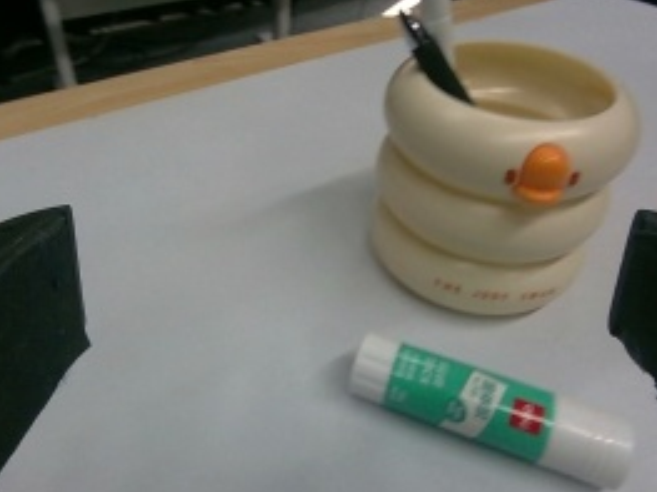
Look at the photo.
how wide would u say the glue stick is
0.024 metres

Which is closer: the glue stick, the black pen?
the glue stick

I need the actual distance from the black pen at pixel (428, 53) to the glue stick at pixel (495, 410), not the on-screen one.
0.138 metres

